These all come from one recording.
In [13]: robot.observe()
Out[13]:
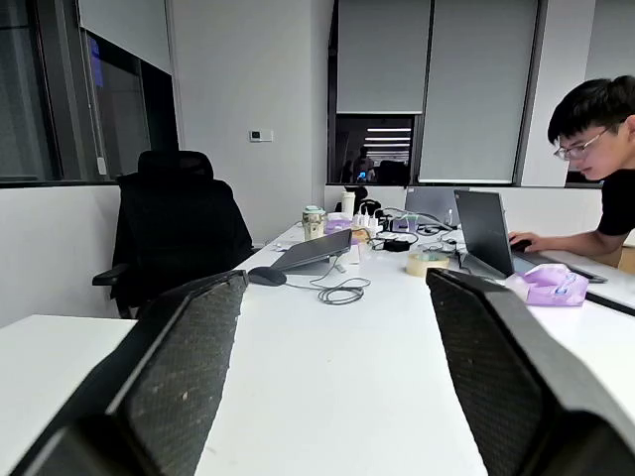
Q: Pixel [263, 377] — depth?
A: About 38.9 cm.
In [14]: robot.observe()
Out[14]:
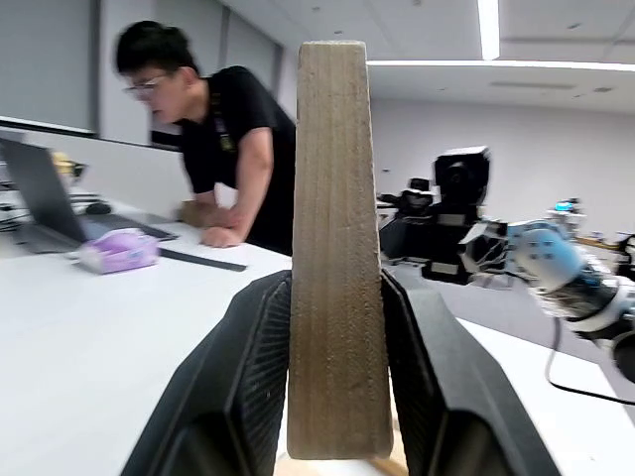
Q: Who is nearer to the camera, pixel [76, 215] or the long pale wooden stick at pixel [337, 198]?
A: The long pale wooden stick at pixel [337, 198].
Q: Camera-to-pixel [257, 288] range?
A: About 8.1 cm.
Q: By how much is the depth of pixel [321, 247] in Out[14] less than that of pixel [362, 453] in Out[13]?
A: 19.0 cm.
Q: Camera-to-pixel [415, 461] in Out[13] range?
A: About 27.6 cm.
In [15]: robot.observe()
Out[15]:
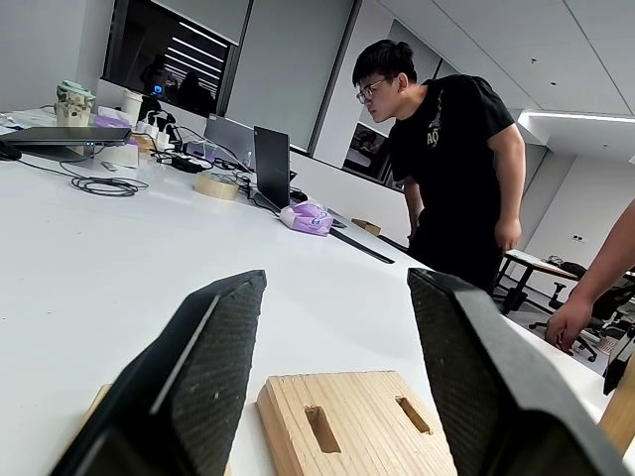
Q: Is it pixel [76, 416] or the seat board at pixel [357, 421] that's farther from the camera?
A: The seat board at pixel [357, 421].
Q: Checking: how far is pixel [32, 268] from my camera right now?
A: About 28.2 cm.
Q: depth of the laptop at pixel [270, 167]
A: About 103.2 cm.
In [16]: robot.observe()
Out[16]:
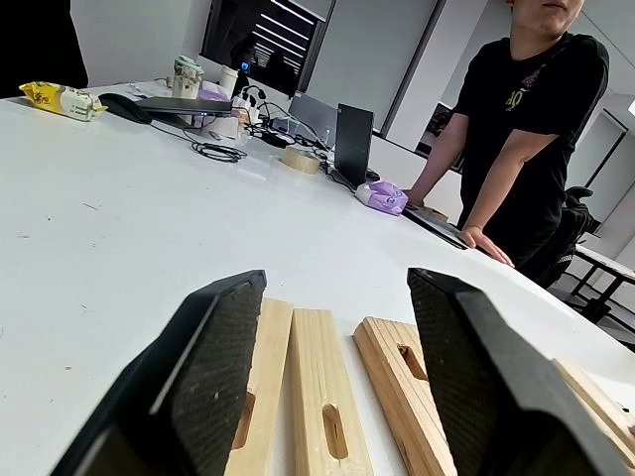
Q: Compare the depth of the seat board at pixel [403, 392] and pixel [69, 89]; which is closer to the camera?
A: The seat board at pixel [403, 392].
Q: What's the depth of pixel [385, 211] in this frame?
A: About 84.1 cm.
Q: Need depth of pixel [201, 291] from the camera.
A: About 7.5 cm.
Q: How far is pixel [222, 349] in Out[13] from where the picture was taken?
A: About 8.3 cm.
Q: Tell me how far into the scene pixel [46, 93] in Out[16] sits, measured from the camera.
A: About 46.3 cm.
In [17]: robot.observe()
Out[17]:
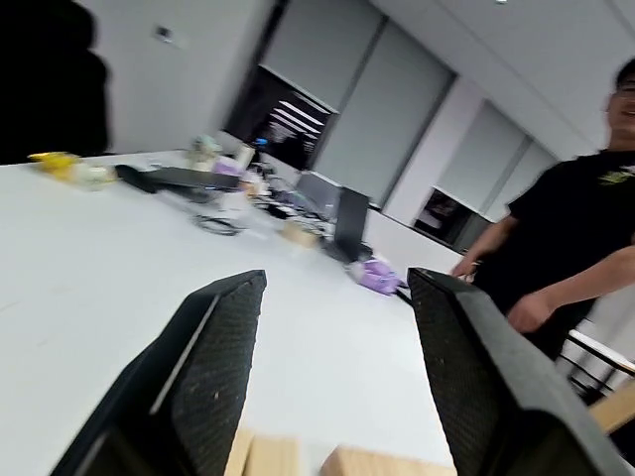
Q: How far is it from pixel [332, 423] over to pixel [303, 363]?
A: About 8.1 cm.
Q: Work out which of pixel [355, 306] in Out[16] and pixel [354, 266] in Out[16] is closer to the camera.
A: Pixel [355, 306] in Out[16].
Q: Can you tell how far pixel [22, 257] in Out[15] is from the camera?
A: About 29.1 cm.
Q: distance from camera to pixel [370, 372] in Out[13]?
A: About 40.4 cm.
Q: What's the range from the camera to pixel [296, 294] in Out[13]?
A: About 68.0 cm.
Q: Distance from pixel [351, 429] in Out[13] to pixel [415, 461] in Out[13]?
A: About 6.5 cm.
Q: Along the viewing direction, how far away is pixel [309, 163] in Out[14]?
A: About 10.4 cm.
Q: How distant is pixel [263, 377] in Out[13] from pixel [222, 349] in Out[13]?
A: About 33.7 cm.
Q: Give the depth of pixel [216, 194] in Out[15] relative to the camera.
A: About 83.7 cm.
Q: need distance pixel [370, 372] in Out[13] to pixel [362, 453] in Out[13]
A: About 12.7 cm.
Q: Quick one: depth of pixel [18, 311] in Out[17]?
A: About 23.0 cm.
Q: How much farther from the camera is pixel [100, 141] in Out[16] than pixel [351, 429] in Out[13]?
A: 14.4 cm.
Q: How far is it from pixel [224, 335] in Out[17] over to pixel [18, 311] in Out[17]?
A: About 26.8 cm.
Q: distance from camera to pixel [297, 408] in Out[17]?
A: About 28.0 cm.
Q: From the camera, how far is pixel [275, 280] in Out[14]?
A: About 8.6 cm.
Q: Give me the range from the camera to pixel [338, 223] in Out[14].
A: About 9.6 cm.
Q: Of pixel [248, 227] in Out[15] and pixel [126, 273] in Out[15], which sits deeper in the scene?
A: Pixel [248, 227] in Out[15].
